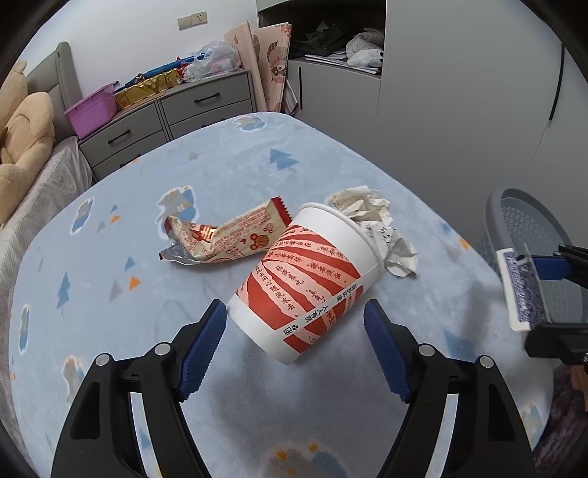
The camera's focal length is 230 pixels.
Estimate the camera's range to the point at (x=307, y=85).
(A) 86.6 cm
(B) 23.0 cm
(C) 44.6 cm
(A)

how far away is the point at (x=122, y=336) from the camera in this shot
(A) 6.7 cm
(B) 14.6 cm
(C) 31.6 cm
(B)

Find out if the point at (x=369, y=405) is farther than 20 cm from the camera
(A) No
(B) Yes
(A)

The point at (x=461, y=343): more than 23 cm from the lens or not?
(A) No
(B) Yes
(A)

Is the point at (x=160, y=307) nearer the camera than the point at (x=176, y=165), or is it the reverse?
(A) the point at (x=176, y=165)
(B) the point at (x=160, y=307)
(B)

